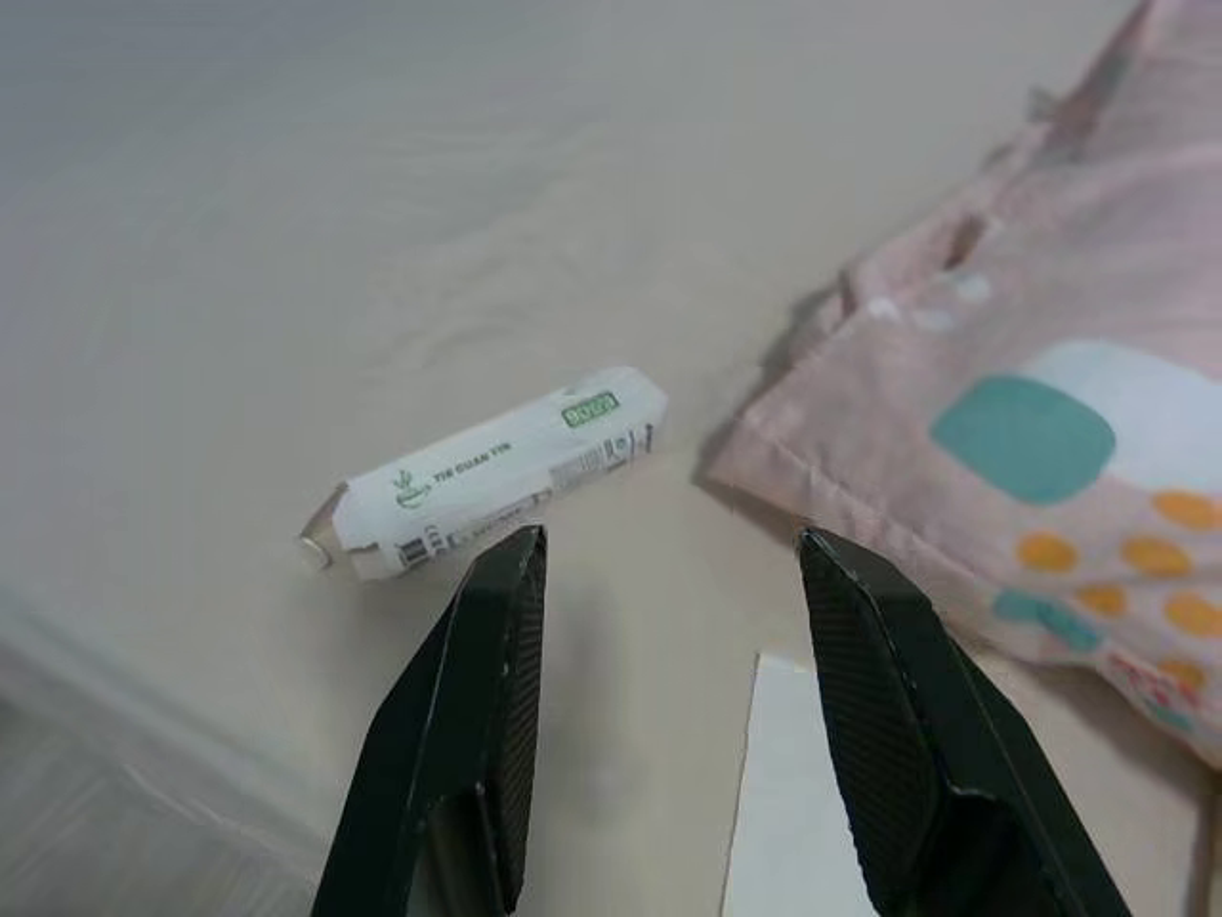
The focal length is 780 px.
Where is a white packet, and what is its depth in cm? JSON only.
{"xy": [426, 505], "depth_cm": 31.4}
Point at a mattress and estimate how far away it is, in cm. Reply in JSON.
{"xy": [316, 234], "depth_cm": 43.5}
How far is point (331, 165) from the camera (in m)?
0.467
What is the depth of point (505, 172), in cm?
46.6
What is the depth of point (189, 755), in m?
0.304
